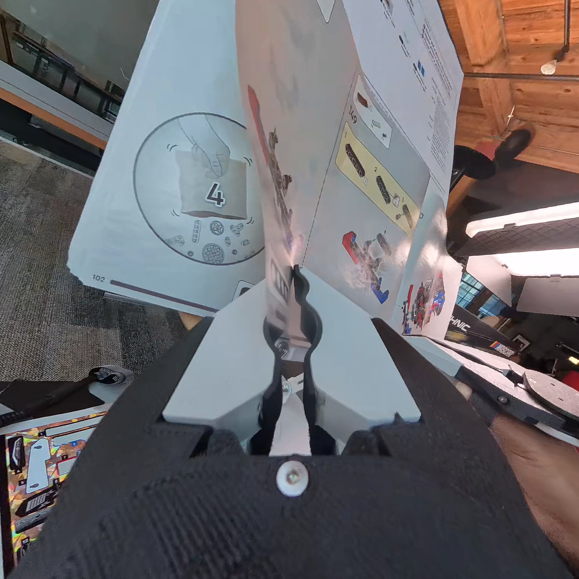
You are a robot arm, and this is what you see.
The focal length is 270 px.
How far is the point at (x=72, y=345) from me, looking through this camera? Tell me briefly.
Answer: It's about 1.104 m away.
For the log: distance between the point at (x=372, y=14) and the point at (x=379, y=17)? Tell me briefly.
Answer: ~0.013 m
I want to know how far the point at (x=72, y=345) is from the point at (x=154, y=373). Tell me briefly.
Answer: About 1.342 m, straight-line.
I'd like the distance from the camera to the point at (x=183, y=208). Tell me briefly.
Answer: That's 0.151 m.
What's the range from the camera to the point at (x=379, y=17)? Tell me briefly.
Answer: I'd say 0.251 m.
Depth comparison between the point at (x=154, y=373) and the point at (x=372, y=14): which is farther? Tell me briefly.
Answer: The point at (x=372, y=14), by depth.
